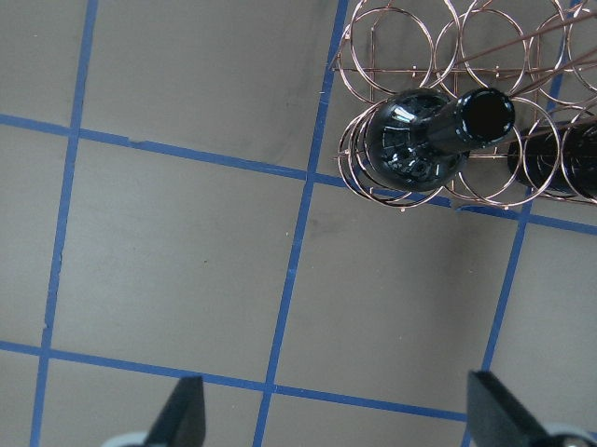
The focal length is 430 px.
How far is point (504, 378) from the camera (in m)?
0.491
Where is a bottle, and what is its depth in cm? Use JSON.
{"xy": [422, 135], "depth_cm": 26.1}
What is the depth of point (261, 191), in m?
0.452
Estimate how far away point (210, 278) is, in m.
0.461
